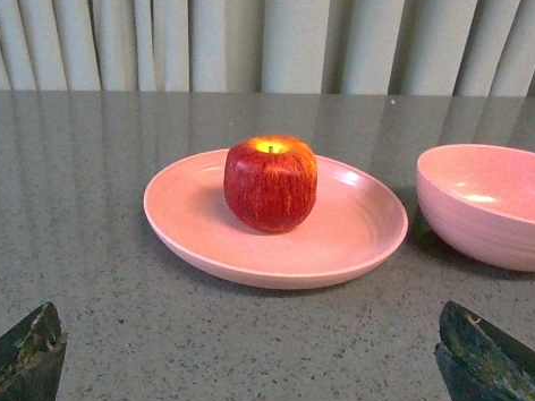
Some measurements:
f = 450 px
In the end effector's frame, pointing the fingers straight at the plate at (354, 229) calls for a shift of 10.9 centimeters right and 11.5 centimeters down.
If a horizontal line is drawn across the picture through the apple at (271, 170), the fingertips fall below it.
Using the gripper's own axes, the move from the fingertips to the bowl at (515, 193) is 25.2 centimeters right, 10.2 centimeters down and 25.3 centimeters forward.
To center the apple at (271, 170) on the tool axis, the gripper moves 3.9 centimeters right and 5.9 centimeters down.
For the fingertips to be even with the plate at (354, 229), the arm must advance 21.8 centimeters.
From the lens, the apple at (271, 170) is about 30.8 centimeters away.
